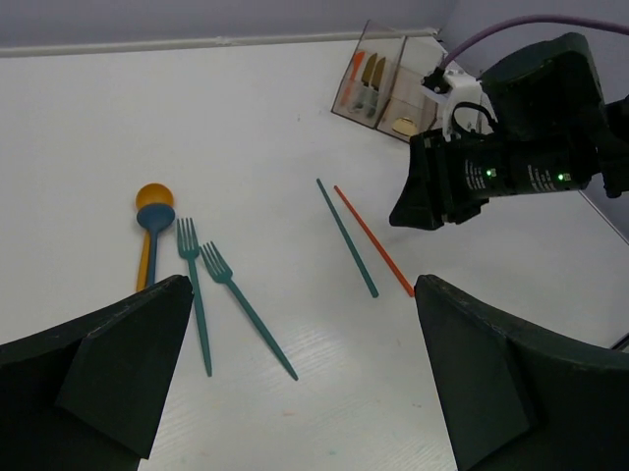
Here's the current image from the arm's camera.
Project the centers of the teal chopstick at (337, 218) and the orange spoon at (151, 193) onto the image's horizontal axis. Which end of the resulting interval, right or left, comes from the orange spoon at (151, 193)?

Left.

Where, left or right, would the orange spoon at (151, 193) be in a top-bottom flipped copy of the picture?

Left.

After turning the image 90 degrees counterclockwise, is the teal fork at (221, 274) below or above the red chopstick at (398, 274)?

Below.

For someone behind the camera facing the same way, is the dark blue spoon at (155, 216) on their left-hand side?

Yes.

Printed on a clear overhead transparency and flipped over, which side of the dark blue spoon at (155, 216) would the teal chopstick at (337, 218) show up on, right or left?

Left.

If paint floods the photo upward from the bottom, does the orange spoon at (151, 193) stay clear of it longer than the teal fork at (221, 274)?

Yes.

